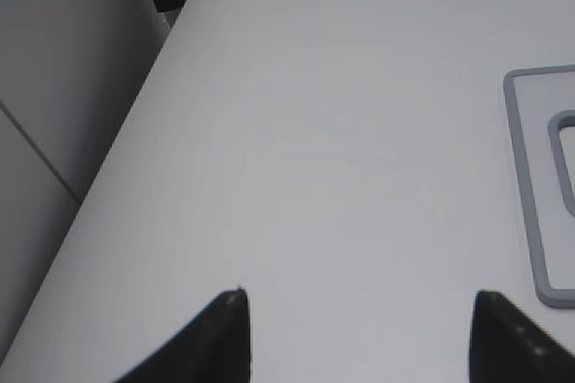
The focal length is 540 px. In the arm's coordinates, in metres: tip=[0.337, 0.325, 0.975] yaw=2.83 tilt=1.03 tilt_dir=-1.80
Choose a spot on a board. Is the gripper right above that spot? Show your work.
Board: pixel (524, 159)
Going straight down, the gripper lands: below the picture
Error right in the picture ≈ 0.105 m
Error up in the picture ≈ 0.235 m
Picture right, in the arm's axes = (cos(yaw), sin(yaw)) = (cos(2.83), sin(2.83)) = (-0.952, 0.307)
Picture up, in the arm's axes = (-sin(yaw), cos(yaw)) = (-0.307, -0.952)
Move = error right · picture right + error up · picture up = 0.105 · (-0.952, 0.307) + 0.235 · (-0.307, -0.952) = (-0.172, -0.191) m
New position = tip + move = (0.337, 0.325) + (-0.172, -0.191) = (0.165, 0.134) m
Distance to move = √((-0.172)² + (-0.191)²) = 0.257 m
Lined up (within 0.02 m)? 0.257 ≥ 0.02, so no
